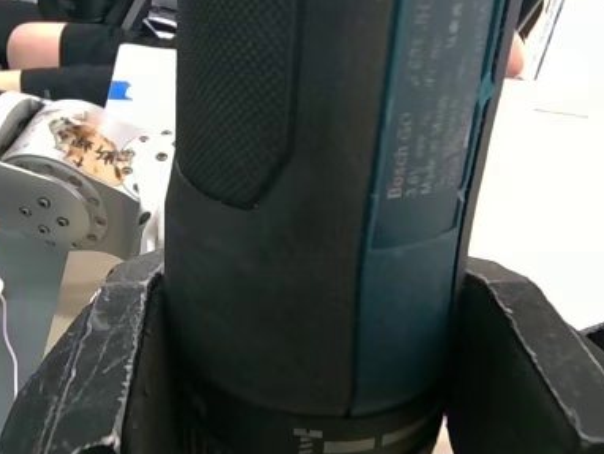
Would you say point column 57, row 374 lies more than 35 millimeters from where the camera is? Yep
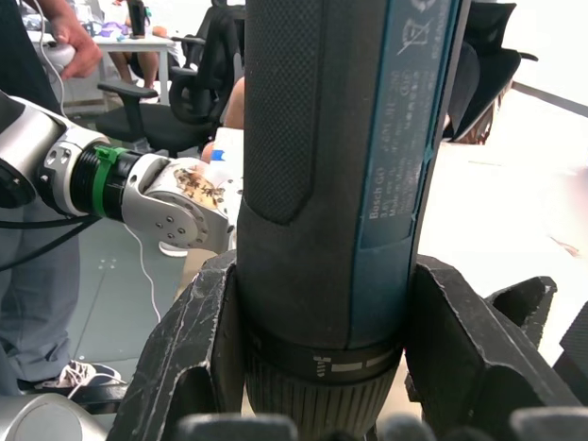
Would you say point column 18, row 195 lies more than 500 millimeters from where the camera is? Nope
